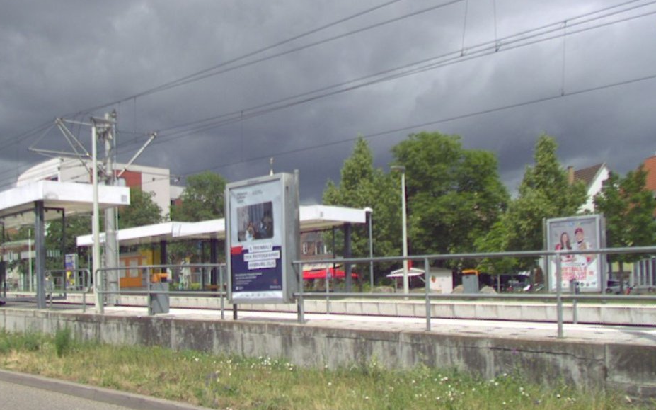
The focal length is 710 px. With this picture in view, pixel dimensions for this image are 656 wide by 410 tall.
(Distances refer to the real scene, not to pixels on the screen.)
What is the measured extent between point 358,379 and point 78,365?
4.77 m

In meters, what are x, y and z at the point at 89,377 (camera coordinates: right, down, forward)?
(-3.59, 2.52, 10.12)

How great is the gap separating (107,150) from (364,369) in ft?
58.0

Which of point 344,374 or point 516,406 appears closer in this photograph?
point 516,406

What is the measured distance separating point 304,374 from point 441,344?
7.02 ft

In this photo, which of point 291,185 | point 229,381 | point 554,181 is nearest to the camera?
point 229,381

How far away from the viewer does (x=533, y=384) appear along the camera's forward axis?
7.45 meters

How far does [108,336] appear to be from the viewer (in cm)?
1319

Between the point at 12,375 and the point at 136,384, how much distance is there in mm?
2814

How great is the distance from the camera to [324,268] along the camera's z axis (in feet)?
32.0

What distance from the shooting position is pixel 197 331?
1130 centimetres

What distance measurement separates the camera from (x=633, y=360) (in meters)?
6.95

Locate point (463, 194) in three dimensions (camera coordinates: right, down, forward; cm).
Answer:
(1116, -73, 6179)

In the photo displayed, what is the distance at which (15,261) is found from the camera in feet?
54.4

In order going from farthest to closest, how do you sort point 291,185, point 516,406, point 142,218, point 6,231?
point 142,218 > point 6,231 > point 291,185 > point 516,406

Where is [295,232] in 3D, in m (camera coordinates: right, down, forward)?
(-0.48, 0.39, 10.22)

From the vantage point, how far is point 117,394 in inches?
333

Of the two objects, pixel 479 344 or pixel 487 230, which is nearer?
pixel 479 344

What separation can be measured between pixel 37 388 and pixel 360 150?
2681cm

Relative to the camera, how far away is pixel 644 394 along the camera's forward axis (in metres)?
6.82

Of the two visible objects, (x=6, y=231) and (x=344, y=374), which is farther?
(x=6, y=231)

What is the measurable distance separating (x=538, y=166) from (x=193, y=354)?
65.5ft

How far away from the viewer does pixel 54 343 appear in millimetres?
13148
